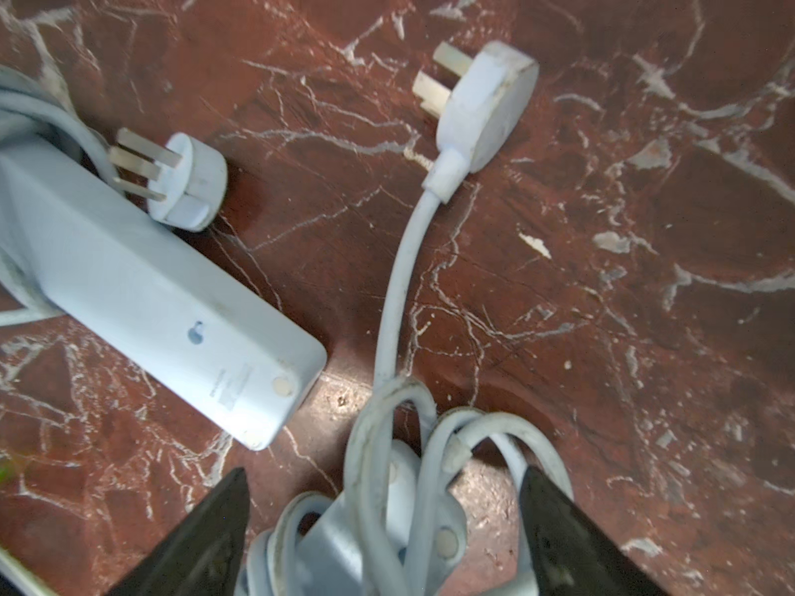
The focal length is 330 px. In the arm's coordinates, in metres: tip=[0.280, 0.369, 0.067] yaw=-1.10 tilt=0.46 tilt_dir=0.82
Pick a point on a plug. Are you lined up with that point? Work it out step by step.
Plug: pixel (486, 104)
Spot straight below the gripper: (384, 484)
Error right in the picture ≈ 0.029 m
Error up in the picture ≈ 0.105 m
Picture right, in the arm's axes = (cos(yaw), sin(yaw)) = (cos(-1.10), sin(-1.10)) = (0.454, -0.891)
Picture up, in the arm's axes = (-sin(yaw), cos(yaw)) = (0.891, 0.454)
Move = error right × picture right + error up × picture up = 0.029 × (0.454, -0.891) + 0.105 × (0.891, 0.454) = (0.107, 0.022) m
Goal = tip + move = (0.280, 0.369) + (0.107, 0.022) = (0.387, 0.391) m
Length of the move = √(0.107² + 0.022²) = 0.109 m
Lined up (within 0.02 m)? 0.109 ≥ 0.02, so no
